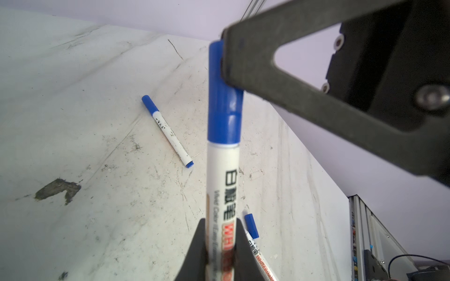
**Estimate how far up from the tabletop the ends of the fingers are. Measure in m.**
Around 0.134 meters

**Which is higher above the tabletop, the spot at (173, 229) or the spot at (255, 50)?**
The spot at (255, 50)

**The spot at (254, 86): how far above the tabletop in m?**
Around 0.202 meters

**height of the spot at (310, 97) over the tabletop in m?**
Around 0.211 meters

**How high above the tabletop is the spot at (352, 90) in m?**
Around 0.218 meters

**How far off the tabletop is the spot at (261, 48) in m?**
Around 0.211 meters

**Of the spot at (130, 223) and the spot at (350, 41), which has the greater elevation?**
The spot at (350, 41)

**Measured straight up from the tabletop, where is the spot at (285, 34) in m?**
Around 0.217 meters

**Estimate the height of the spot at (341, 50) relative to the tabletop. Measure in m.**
Around 0.225 meters

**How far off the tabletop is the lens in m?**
Around 0.223 meters

